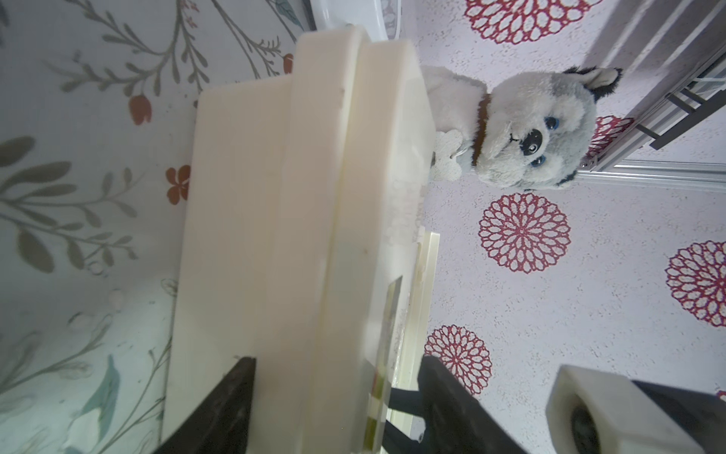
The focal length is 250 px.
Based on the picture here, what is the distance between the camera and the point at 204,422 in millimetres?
62

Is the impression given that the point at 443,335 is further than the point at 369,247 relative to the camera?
Yes

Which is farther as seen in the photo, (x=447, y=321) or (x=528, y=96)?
(x=447, y=321)

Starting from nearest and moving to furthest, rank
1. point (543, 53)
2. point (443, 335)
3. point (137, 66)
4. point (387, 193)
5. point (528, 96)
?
point (387, 193) < point (137, 66) < point (528, 96) < point (543, 53) < point (443, 335)

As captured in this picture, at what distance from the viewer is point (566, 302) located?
61.8 cm

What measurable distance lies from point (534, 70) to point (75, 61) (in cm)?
58.7

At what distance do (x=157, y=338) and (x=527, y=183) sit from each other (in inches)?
13.32

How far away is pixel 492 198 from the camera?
0.72 m

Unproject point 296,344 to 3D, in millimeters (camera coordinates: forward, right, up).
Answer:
(80, -15, -35)

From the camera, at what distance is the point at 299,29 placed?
0.17 m

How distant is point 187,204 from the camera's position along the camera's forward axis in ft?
0.37

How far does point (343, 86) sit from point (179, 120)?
0.274 feet

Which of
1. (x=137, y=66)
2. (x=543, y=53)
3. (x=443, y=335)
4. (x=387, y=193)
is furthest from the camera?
(x=443, y=335)

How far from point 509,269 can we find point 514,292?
2.24 inches

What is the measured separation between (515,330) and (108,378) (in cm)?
78.3

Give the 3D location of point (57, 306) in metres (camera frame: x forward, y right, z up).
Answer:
(0.085, -0.097, -0.026)

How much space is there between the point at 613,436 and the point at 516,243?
71.4cm

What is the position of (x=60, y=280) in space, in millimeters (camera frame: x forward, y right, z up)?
(85, -96, -18)

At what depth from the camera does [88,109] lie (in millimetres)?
85

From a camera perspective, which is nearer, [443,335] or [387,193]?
[387,193]

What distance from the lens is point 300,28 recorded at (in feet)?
0.57

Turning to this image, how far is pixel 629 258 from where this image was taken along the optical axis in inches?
23.35

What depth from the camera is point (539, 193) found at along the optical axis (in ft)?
2.23
